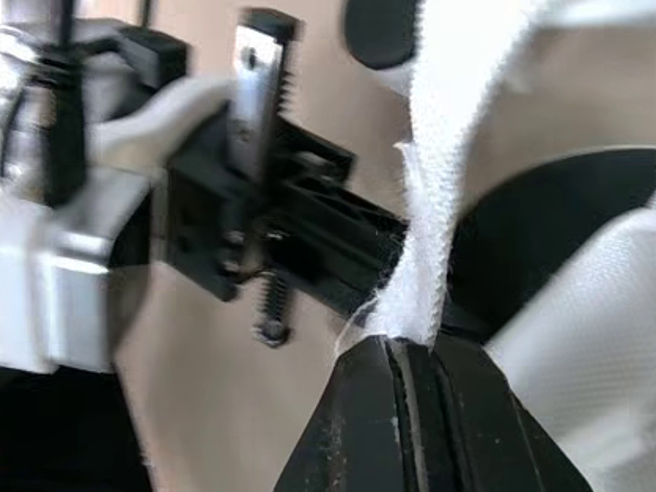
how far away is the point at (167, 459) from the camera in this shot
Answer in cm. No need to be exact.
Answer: 32cm, roughly.
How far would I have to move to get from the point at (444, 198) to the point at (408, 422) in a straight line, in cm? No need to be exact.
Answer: Around 4cm.
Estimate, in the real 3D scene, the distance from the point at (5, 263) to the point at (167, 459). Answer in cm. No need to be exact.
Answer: Somewhere around 21cm.
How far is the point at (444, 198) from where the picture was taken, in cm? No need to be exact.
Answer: It's 9cm away.
